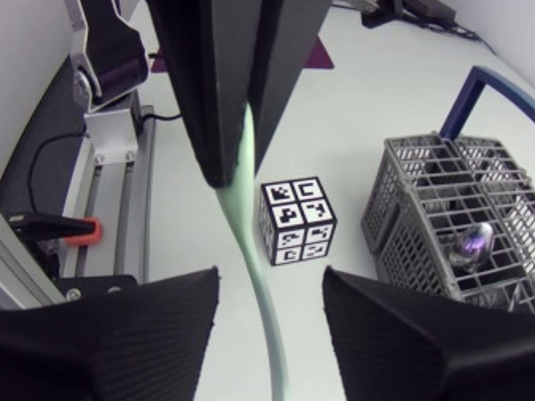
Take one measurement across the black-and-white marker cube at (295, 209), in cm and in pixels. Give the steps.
True span ≈ 8.2 cm
Edges: (290, 180), (304, 260)
Apparent span = √((304 − 290)² + (260 − 180)²) = 81 px
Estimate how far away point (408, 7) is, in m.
1.01
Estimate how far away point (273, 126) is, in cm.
9.8
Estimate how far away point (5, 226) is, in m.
0.13
